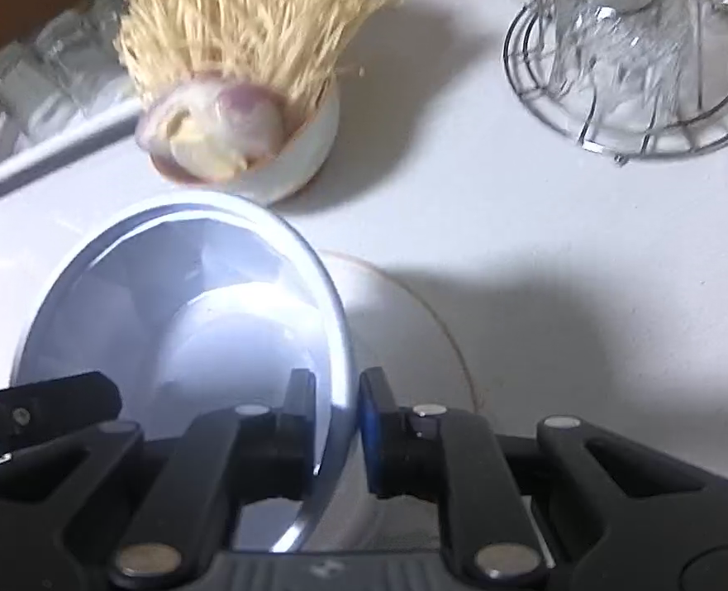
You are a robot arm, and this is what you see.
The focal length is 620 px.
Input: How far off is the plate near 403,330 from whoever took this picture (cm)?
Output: 26.8 centimeters.
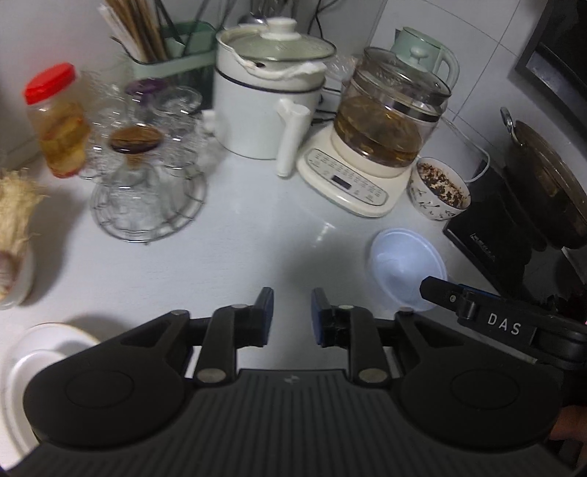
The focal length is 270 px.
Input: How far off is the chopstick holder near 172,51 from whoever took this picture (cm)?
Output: 33.7 centimeters.
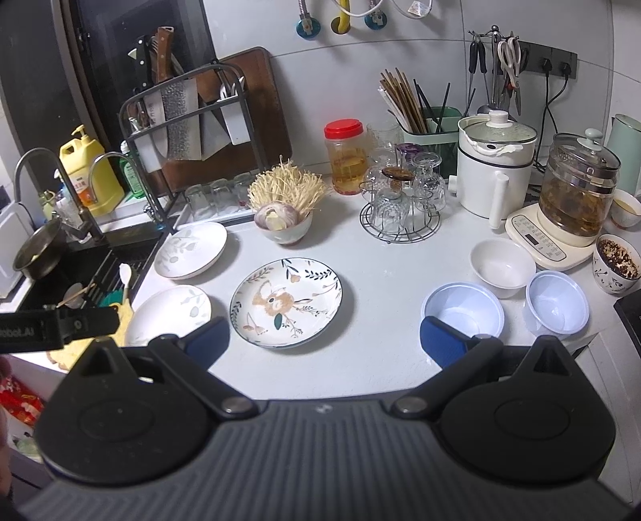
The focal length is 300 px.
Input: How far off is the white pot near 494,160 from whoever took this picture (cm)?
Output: 47.4 centimeters.
